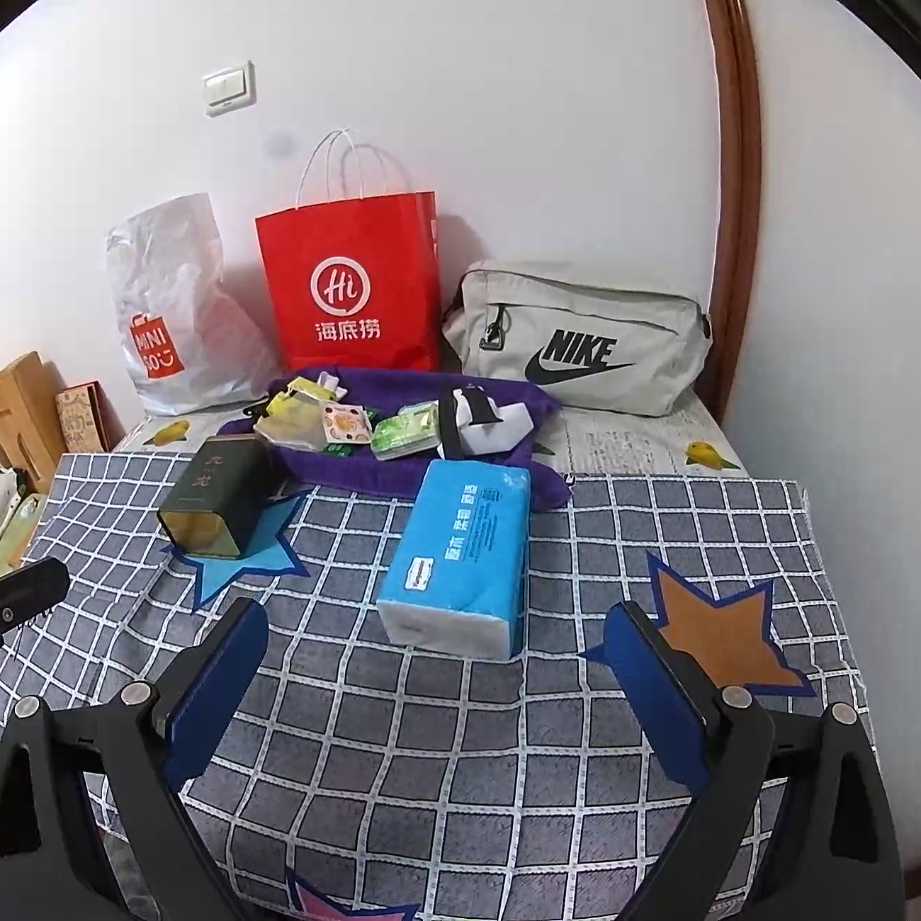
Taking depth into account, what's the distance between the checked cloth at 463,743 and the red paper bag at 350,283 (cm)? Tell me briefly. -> About 53.7 centimeters apart.
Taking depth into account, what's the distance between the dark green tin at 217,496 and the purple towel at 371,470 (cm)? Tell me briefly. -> About 15.0 centimeters apart.
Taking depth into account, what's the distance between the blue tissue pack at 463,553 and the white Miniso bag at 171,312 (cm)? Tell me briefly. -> About 50.6 centimeters apart.
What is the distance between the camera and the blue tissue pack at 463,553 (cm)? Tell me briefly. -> 29.6 centimeters, roughly.
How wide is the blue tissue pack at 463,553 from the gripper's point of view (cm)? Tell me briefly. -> Close to 9.1 centimeters.
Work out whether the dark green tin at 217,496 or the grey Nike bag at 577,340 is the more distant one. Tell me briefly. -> Farther: the grey Nike bag
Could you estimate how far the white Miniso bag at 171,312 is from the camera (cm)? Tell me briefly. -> Looks like 48.1 centimeters.
